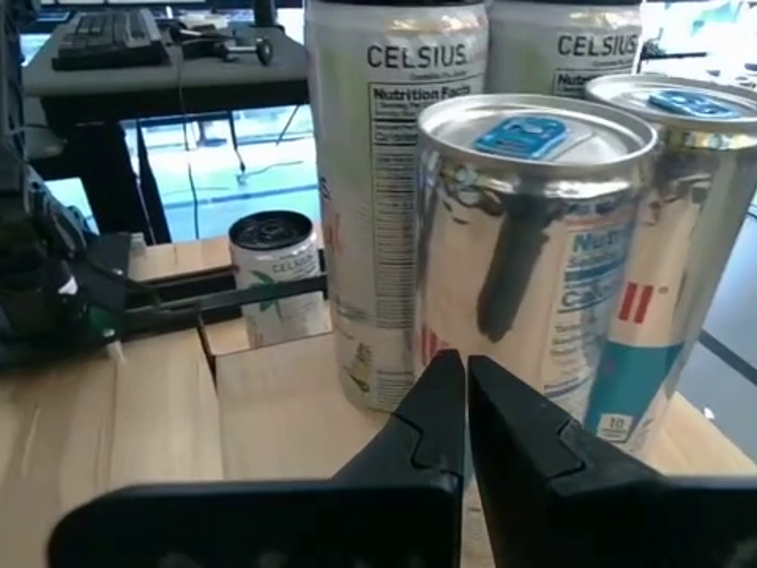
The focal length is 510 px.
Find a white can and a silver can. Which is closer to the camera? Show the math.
White can: pixel (398, 54), depth: about 13.7 cm
Silver can: pixel (535, 164), depth: about 10.1 cm
Depths: 10.1 < 13.7
Answer: silver can
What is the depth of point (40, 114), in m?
0.758
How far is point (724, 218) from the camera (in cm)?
13.9
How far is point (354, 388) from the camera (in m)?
0.214
